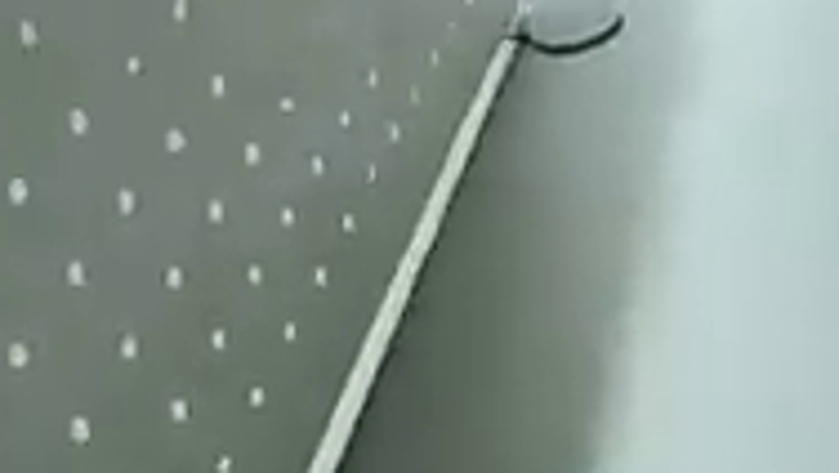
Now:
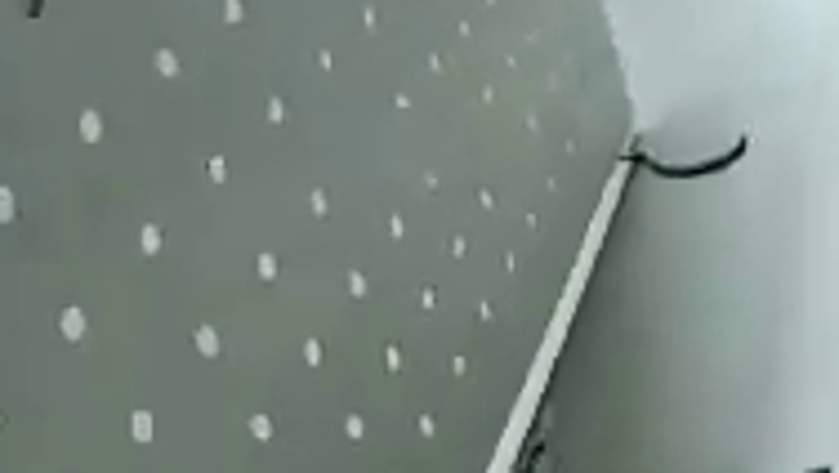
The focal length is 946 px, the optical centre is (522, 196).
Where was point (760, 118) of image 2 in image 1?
[640, 3]
